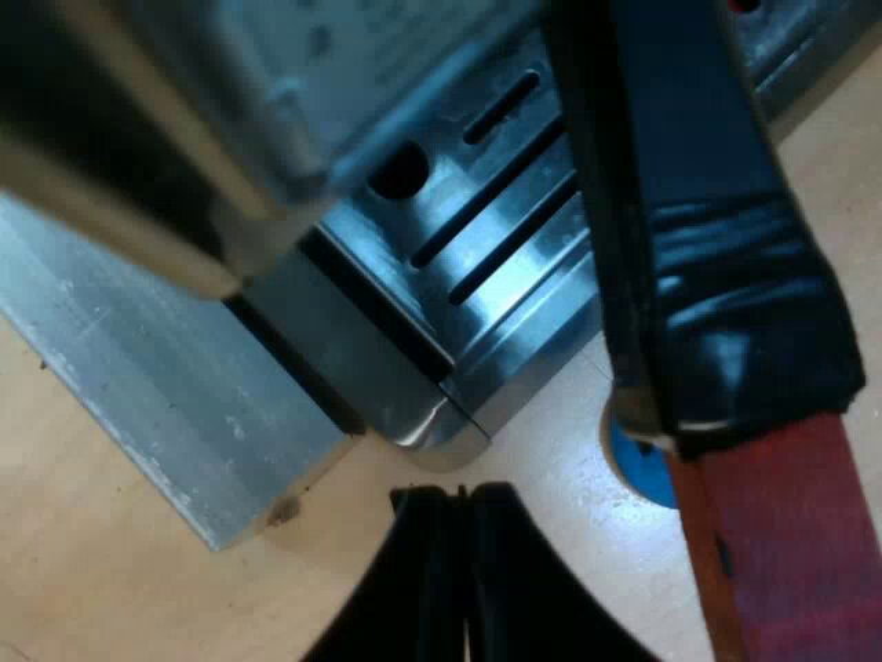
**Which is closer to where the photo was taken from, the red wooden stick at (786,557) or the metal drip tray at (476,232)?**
red wooden stick

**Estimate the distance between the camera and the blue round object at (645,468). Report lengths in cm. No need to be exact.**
28

